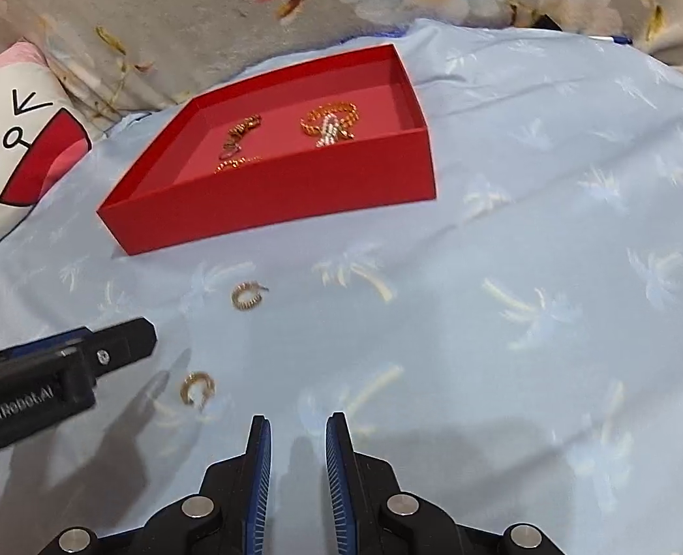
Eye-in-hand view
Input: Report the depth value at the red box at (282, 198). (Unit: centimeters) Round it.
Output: approx. 25 cm
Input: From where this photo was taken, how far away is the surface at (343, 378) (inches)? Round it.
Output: approx. 7 in
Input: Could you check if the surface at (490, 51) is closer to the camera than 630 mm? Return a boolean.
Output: true
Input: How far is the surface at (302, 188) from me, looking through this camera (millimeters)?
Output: approx. 248 mm
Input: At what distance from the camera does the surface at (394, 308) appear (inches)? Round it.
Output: approx. 8 in
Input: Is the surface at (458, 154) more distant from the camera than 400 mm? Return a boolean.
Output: false
